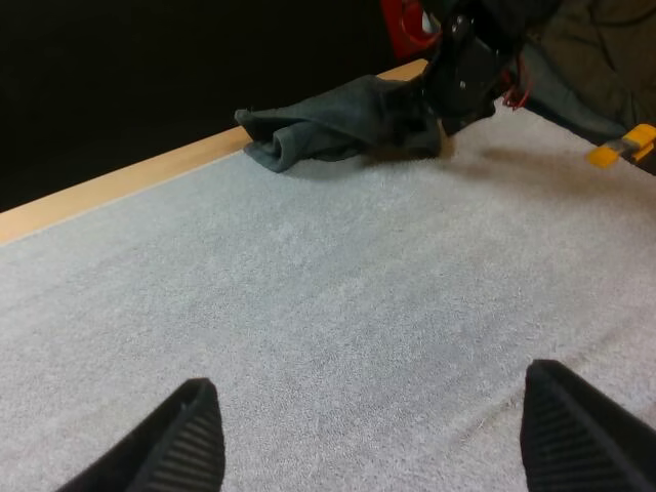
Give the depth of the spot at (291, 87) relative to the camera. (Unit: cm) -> 86.3cm
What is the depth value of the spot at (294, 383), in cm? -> 49.8cm
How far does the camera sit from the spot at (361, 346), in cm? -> 52.6cm
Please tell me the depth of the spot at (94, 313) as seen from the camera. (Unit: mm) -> 548mm
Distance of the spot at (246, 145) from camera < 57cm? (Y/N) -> N
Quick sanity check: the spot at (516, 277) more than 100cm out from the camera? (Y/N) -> N
